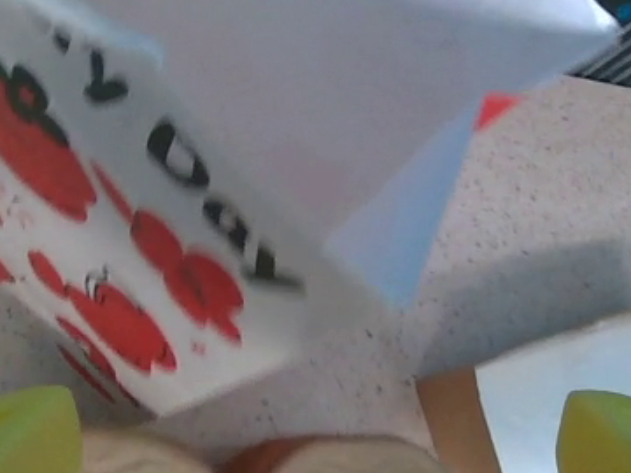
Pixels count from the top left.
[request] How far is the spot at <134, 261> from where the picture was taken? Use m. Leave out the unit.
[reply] 0.183
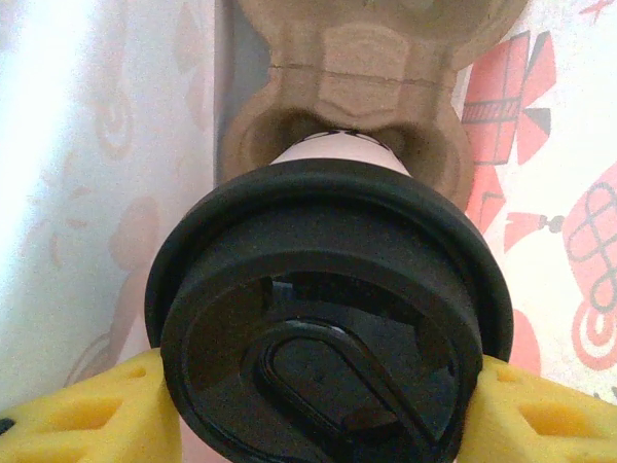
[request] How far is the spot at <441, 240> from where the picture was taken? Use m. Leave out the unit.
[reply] 0.084
